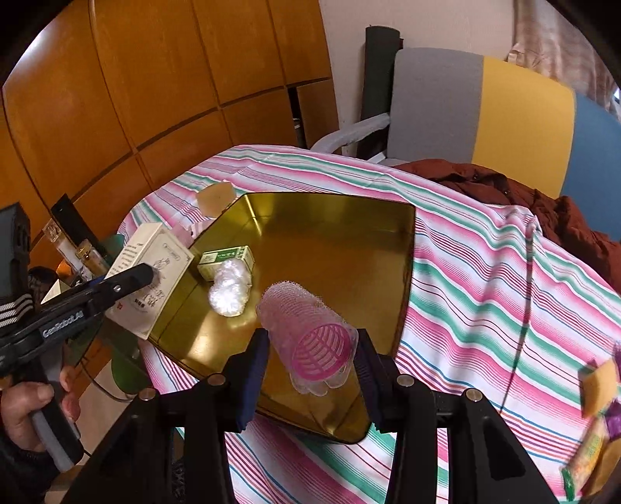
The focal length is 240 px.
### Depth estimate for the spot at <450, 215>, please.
Approximately 32.3 centimetres.

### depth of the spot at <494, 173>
Approximately 43.2 centimetres.

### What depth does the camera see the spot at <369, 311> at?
Approximately 24.5 centimetres.

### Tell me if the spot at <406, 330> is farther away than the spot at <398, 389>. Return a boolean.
True

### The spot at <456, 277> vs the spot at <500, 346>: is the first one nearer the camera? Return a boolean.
False

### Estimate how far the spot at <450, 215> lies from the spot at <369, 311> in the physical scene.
Approximately 22.0 centimetres.

